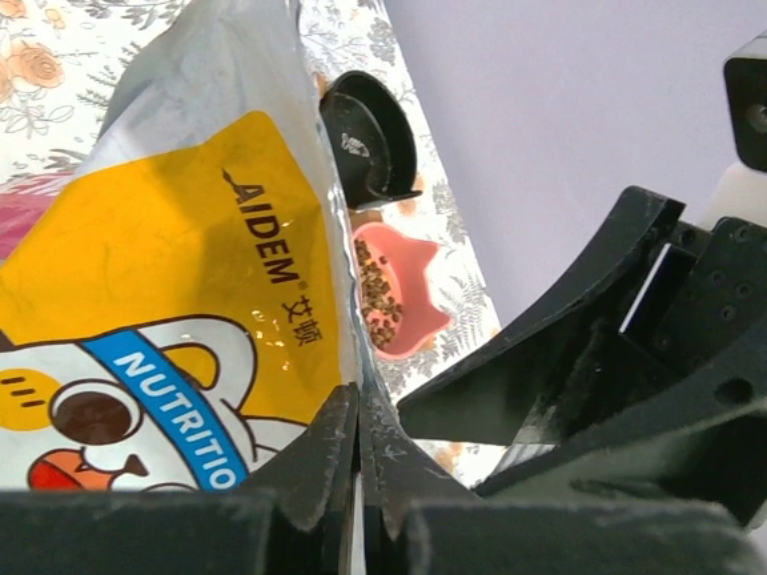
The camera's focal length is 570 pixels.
<question>Tell me the gap between the fingertips and the pink bowl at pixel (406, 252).</question>
<answer>It's 16.7 in.</answer>
